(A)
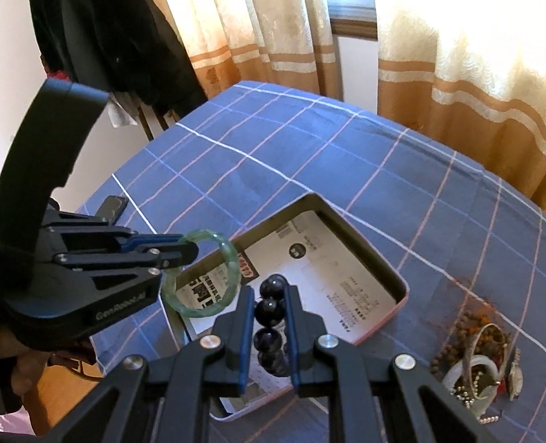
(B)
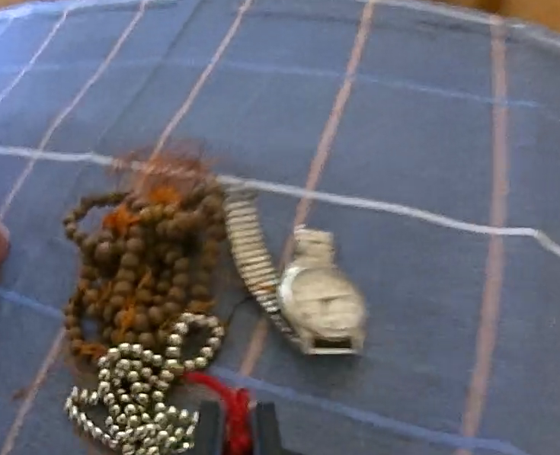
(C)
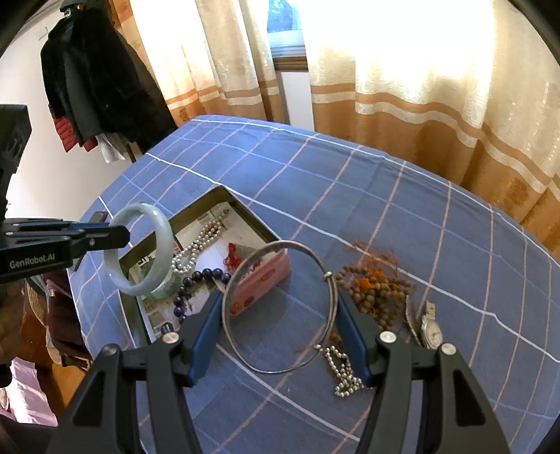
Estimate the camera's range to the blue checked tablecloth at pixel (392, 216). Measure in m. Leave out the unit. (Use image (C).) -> 0.272
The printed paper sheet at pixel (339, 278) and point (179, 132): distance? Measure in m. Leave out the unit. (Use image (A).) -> 0.438
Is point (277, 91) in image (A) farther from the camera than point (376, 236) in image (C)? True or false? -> true
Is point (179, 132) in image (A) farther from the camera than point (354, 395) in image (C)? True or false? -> true
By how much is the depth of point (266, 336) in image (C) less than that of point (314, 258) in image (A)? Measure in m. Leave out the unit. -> 0.063
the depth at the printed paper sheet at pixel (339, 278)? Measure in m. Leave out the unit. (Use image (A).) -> 0.251
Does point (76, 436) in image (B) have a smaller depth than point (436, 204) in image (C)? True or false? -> true
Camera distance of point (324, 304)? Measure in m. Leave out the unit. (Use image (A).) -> 0.240
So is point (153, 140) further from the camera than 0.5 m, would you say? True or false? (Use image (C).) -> true
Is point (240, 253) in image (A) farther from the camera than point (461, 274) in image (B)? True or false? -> true
